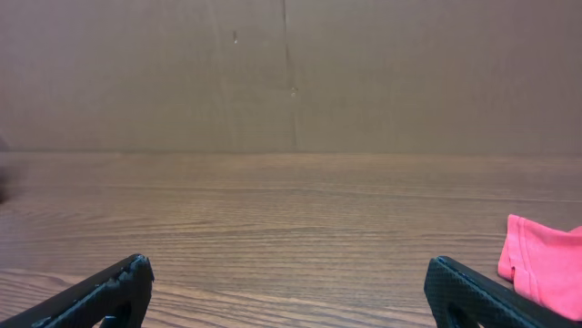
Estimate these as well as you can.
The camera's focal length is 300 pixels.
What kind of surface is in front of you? It's a flat brown surface with a wood-grain look, like a tabletop.
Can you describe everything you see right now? I see a brown wood-grain surface that's mostly empty, with a plain grey-brown upright panel behind it. A piece of pinkish-red cloth lies at the right edge, and a blurry dark shape is just visible at the left edge. The dark tips of my gripper show in the two bottom corners.
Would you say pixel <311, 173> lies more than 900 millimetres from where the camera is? nope
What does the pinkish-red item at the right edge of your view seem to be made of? It seems to be made of soft fabric.
